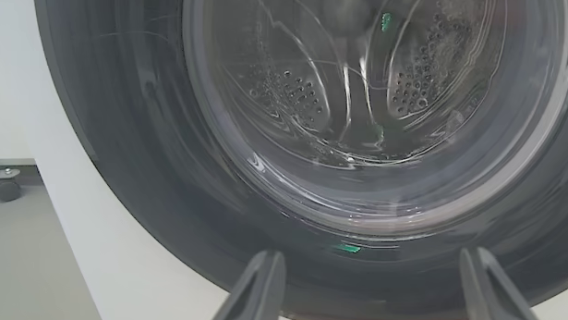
### Work out whether pixel (x=379, y=18) or pixel (x=19, y=247) is the more distant one.
pixel (x=19, y=247)

### What is the distance between the camera and pixel (x=151, y=311) (inches)?
18.3

### How much distance separates the camera from pixel (x=480, y=240) (inches)?
13.8

### What depth does the camera see pixel (x=104, y=16) at (inches)?
12.5

### Estimate how far pixel (x=104, y=16) lies from pixel (x=19, y=247) in the physical scene. I need it in inches.
28.9

### Find the distance between pixel (x=300, y=289) and the camera. I need it in inches.
15.2

### how far away is pixel (x=159, y=104) from the camera in this shot
I need it in inches.
14.1

